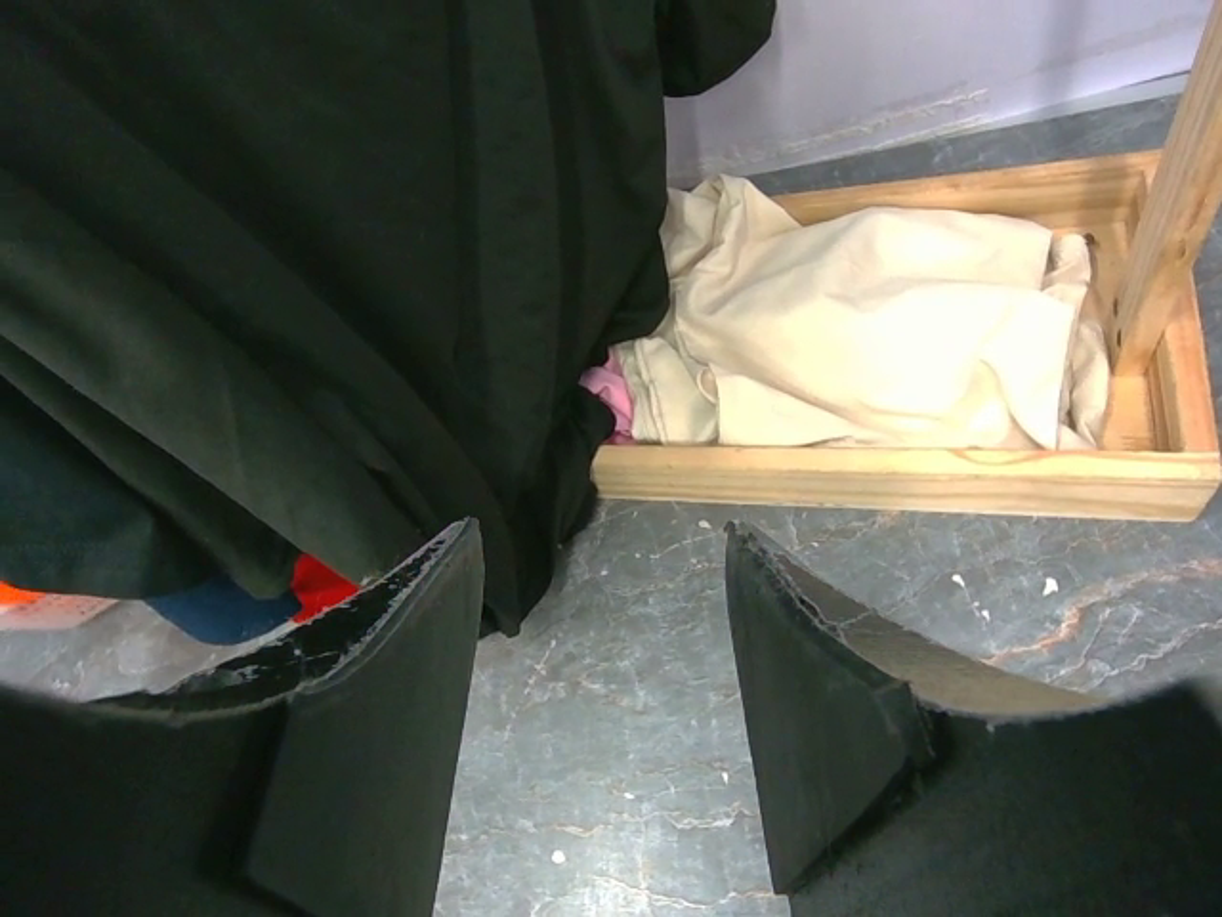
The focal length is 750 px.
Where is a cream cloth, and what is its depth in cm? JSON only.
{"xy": [881, 325], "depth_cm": 44.4}
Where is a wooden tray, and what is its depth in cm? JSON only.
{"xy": [1148, 211], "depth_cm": 38.7}
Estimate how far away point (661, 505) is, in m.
0.531
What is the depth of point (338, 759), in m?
0.068
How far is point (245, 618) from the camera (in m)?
0.372
